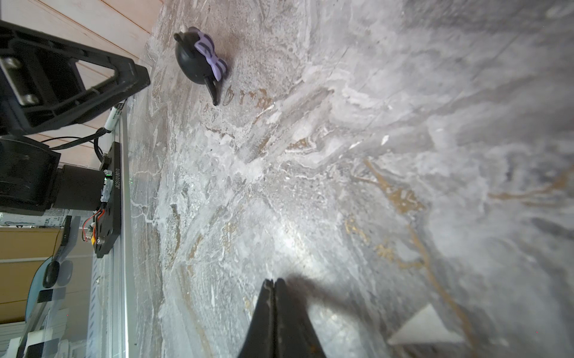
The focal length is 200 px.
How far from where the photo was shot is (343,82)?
0.098 meters

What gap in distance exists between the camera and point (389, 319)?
0.225ft

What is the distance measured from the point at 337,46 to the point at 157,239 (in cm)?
21.2

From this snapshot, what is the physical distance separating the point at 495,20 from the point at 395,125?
4.0cm

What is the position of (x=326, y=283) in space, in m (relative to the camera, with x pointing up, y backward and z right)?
(-0.042, -0.085, 0.021)

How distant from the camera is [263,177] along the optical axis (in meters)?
0.121

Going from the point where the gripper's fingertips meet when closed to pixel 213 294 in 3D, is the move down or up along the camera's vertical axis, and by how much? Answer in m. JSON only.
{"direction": "down", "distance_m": 0.020}

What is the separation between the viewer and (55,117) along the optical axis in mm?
141

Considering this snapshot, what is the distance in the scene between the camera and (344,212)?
85 mm

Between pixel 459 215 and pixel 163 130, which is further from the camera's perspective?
pixel 163 130

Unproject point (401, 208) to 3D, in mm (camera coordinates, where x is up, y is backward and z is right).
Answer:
(-11, -73, 46)

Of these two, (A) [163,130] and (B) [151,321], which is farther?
(A) [163,130]

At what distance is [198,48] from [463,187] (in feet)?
0.581

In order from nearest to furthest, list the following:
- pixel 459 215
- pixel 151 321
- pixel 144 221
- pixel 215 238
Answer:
1. pixel 459 215
2. pixel 215 238
3. pixel 151 321
4. pixel 144 221

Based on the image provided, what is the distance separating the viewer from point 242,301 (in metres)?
0.112

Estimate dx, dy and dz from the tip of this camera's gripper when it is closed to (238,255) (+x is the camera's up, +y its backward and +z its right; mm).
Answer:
(6, -26, -23)

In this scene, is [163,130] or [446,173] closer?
[446,173]

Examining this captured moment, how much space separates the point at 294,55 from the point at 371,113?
0.065 metres

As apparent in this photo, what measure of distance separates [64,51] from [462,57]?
22.6 centimetres

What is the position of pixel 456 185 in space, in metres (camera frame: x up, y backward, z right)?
(-0.003, -0.064, 0.058)

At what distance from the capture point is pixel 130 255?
0.235 m

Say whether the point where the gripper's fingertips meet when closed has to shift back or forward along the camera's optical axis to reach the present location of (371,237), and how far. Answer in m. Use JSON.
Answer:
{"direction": "back", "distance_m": 0.018}

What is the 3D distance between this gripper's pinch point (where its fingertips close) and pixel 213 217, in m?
0.071

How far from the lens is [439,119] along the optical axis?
7.0 cm

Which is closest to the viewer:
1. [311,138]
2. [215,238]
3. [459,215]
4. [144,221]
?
[459,215]

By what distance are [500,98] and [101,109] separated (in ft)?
0.786

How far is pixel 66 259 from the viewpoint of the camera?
0.520m
